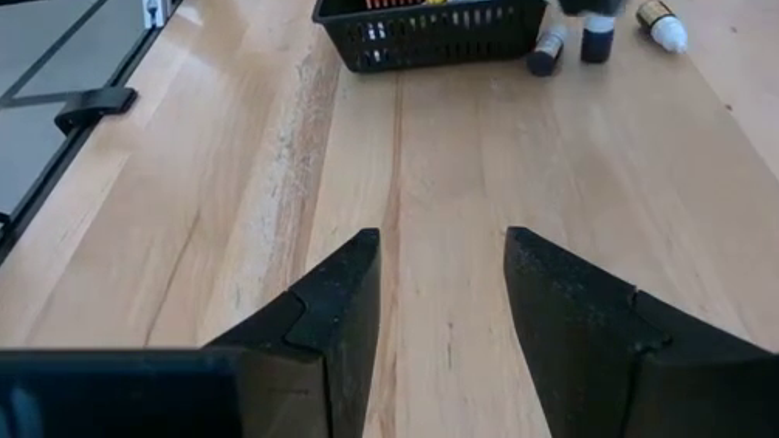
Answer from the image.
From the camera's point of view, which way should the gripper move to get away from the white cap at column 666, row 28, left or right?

Left

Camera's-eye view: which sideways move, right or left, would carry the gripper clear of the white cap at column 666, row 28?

Left

